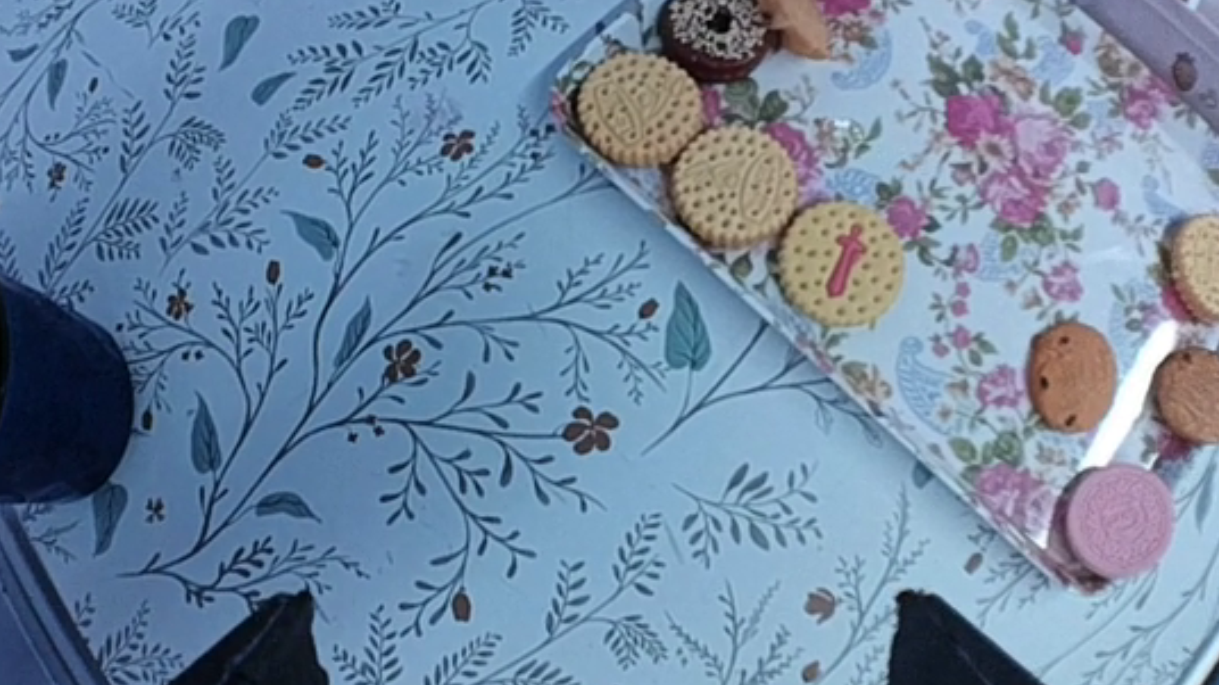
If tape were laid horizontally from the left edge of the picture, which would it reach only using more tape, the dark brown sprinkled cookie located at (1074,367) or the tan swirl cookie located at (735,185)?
the dark brown sprinkled cookie
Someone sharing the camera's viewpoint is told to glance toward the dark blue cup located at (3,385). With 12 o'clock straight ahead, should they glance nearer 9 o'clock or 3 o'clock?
9 o'clock
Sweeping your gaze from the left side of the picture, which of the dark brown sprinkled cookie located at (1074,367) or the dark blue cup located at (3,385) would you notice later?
the dark brown sprinkled cookie
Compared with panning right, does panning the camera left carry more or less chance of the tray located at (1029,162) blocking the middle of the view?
less
